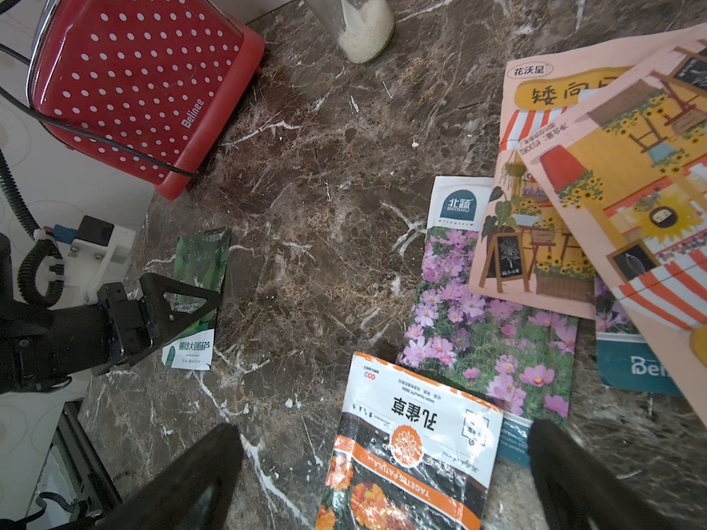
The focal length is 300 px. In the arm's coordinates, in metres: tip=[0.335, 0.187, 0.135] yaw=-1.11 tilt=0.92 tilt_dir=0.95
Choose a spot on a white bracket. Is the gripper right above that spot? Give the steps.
White bracket: pixel (121, 244)
Where the gripper would land: (478, 406)
Gap right in the image ≈ -0.341 m
Gap up in the image ≈ 0.136 m
Image right, in the arm's axes = (cos(yaw), sin(yaw)) = (cos(-1.11), sin(-1.11)) = (0.445, -0.896)
Image up, in the arm's axes = (-sin(yaw), cos(yaw)) = (0.896, 0.445)
Move = gap right * image right + gap up * image up = -0.341 * (0.445, -0.896) + 0.136 * (0.896, 0.445) = (-0.030, 0.366) m
Goal = tip + move = (0.335, 0.187) + (-0.030, 0.366) = (0.305, 0.553) m
Distance to move = sqrt((-0.030)^2 + 0.366^2) = 0.367 m
Lined up (within 0.02 m)? 0.367 >= 0.02, so no
